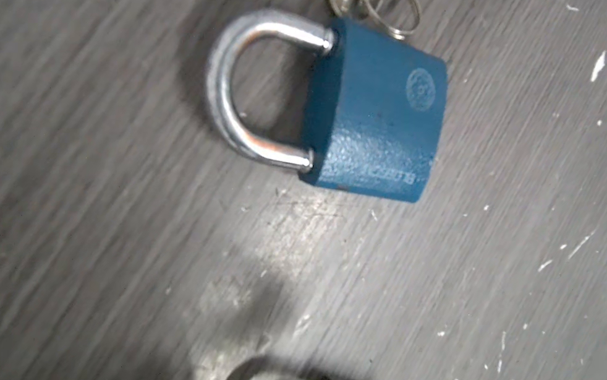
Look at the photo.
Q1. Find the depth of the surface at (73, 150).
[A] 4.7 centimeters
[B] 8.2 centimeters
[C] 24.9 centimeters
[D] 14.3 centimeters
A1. [B] 8.2 centimeters

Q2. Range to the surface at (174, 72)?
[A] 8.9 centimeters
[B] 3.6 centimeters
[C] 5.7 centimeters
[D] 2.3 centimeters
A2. [A] 8.9 centimeters

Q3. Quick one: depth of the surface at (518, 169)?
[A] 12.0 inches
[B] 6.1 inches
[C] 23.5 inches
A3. [B] 6.1 inches

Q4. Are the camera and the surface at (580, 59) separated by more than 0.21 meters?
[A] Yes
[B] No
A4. [B] No

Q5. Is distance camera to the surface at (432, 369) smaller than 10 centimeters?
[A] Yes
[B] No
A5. [B] No

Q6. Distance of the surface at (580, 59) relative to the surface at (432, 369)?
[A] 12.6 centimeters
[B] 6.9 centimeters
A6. [A] 12.6 centimeters

